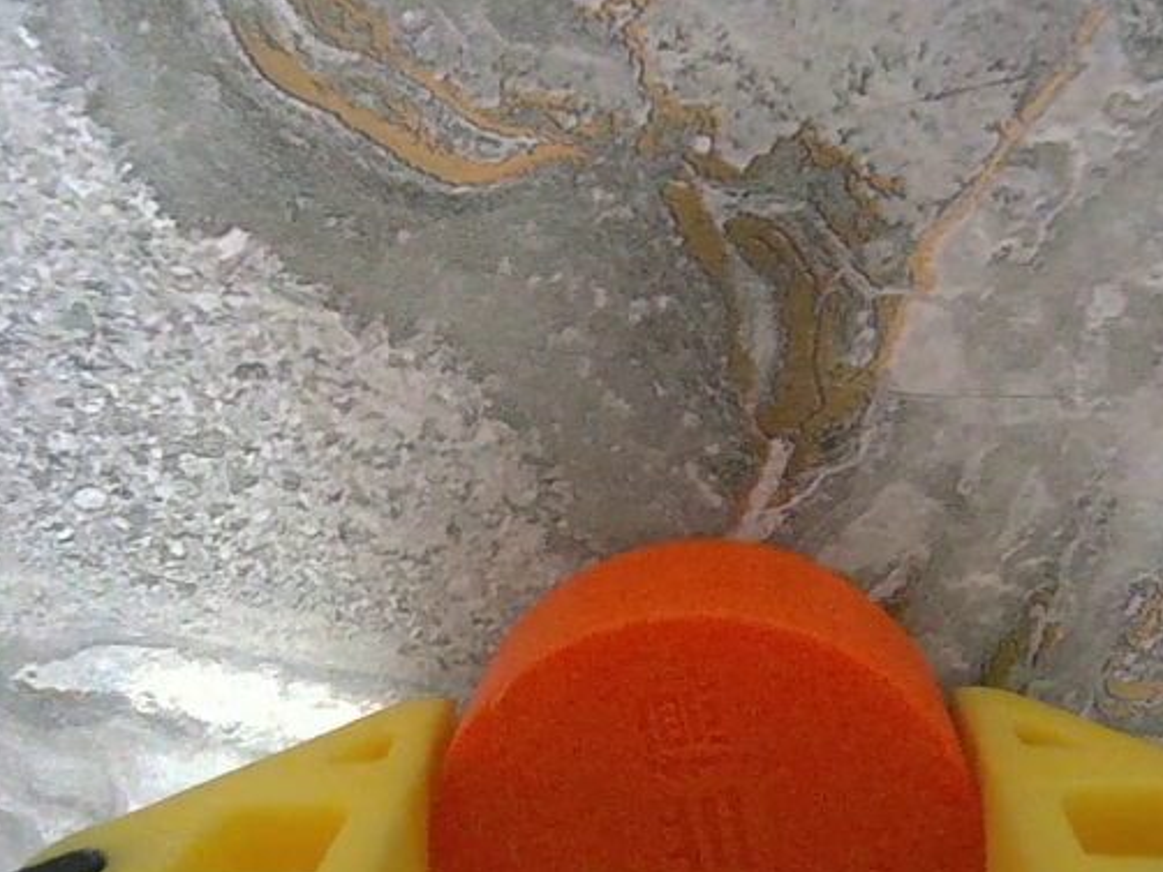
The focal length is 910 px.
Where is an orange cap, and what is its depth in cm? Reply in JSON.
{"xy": [701, 764], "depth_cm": 7.7}
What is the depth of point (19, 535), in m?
0.10
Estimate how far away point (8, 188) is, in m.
0.09
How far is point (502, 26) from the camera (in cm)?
8.5
